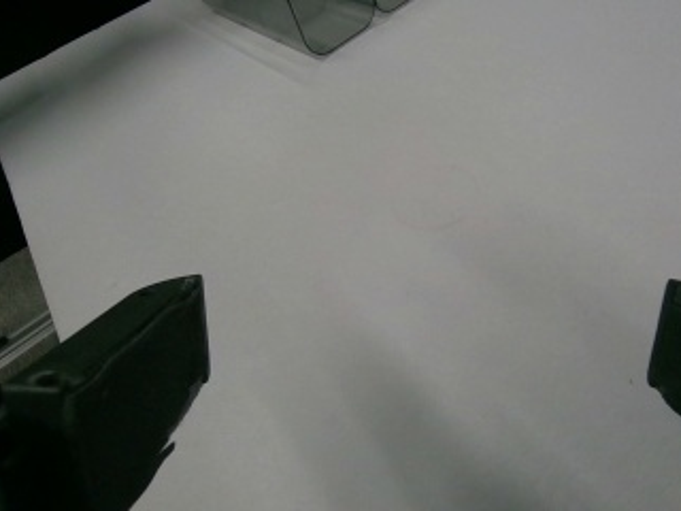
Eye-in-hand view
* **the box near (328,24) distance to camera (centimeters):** 30.7
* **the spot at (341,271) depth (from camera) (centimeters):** 19.8
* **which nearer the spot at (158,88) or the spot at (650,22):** spot at (650,22)
